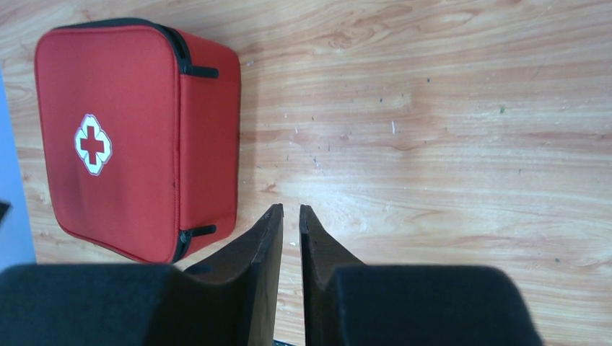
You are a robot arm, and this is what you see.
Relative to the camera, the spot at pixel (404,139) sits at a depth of 300 millimetres.
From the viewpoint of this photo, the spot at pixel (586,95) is 237 millimetres away.
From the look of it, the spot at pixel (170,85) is 292 millimetres from the camera.
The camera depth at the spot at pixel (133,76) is 304 millimetres.
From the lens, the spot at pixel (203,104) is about 312 millimetres away.
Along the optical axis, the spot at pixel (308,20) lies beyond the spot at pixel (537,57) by 77 millimetres.
